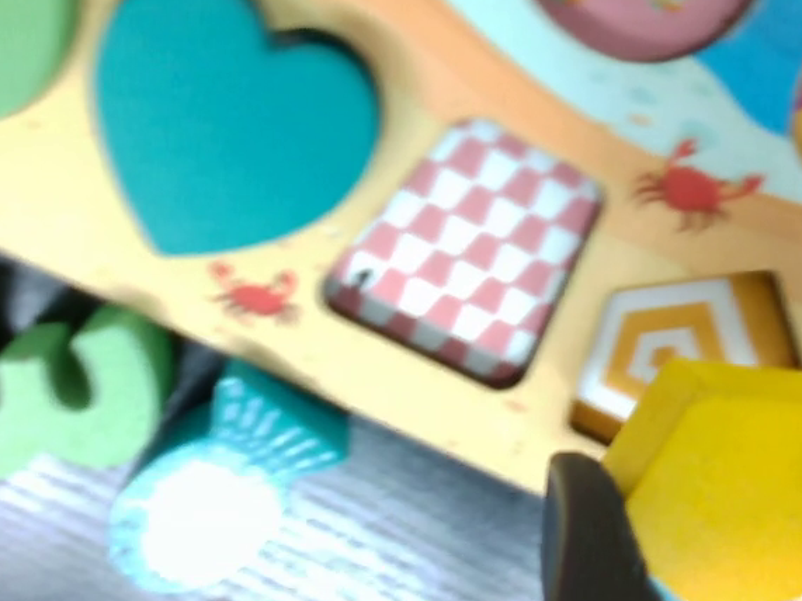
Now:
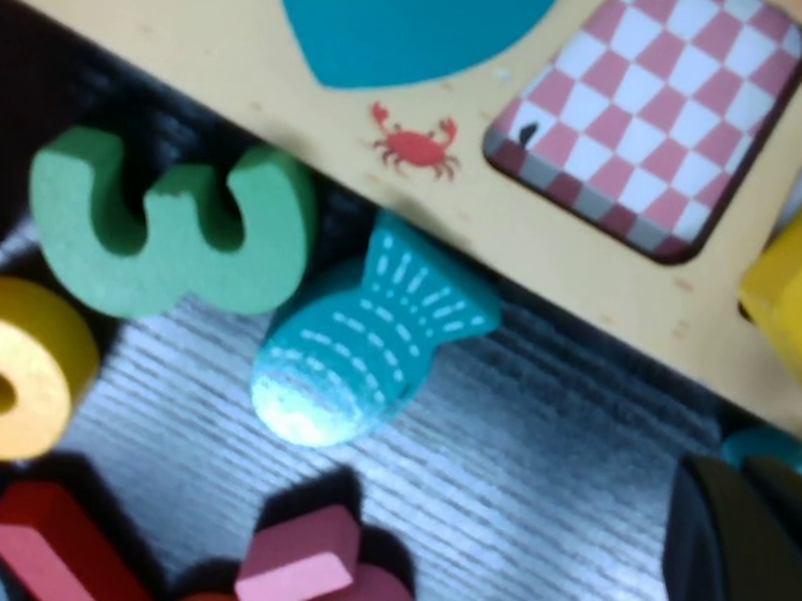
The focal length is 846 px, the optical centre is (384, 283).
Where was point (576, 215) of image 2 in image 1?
[414, 349]
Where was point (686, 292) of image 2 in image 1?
[519, 413]
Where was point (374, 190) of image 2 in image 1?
[221, 340]
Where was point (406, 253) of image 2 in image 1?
[255, 399]
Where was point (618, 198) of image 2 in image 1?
[451, 330]
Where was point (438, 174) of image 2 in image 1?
[282, 321]
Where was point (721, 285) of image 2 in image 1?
[550, 403]
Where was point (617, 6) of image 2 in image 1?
[430, 166]
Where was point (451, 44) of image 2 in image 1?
[276, 212]
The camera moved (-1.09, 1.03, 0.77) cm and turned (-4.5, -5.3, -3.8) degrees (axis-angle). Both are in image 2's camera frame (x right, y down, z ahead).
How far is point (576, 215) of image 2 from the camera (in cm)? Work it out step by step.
Same point in image 1: (414, 349)
Lens distortion: small
With the camera's turn undone = (414, 349) rotated by (4.5, 5.3, 3.8) degrees = (490, 287)
Parallax in x = 490 - 576 = -86 px
Pixels from centre = 490 - 384 = 106 px
Depth = (focal length * move right - pixels from centre * move ahead) / parallax = (846 * (-1.09) - 106 * 0.77) / (-86) = (-922.14 - 81.62) / (-86) = -1003.76 / (-86) = 11.7 cm
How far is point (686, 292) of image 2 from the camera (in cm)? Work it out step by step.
Same point in image 1: (519, 413)
Lens distortion: small
With the camera's turn undone = (519, 413) rotated by (4.5, 5.3, 3.8) degrees = (592, 359)
Parallax in x = 592 - 686 = -94 px
Pixels from centre = 592 - 384 = 208 px
Depth = (focal length * move right - pixels from centre * move ahead) / parallax = (846 * (-1.09) - 208 * 0.77) / (-94) = (-922.14 - 160.16) / (-94) = -1082.3 / (-94) = 11.5 cm
